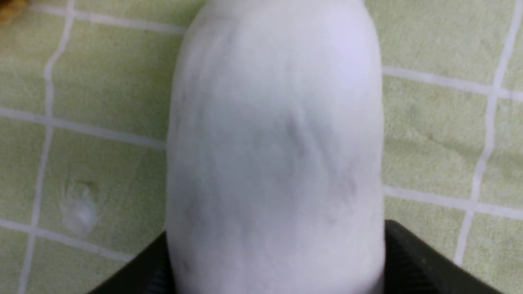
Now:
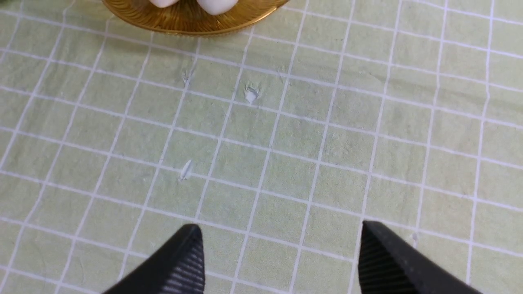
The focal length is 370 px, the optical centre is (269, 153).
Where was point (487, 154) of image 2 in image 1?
out of view
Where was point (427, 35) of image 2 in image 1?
out of view
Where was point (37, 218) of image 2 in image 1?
out of view
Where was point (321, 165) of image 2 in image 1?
out of view
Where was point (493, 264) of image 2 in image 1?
out of view
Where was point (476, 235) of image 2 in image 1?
out of view
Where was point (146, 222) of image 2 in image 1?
out of view
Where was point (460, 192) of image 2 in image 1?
out of view
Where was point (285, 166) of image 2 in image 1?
out of view
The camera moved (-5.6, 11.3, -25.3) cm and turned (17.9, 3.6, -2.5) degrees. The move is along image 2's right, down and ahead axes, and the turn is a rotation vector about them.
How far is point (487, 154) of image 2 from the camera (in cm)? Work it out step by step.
Match in image 1: out of view, so can't triangulate
Estimated depth: about 34.9 cm
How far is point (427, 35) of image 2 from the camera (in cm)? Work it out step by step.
Match in image 1: out of view, so can't triangulate
Estimated depth: about 38.7 cm
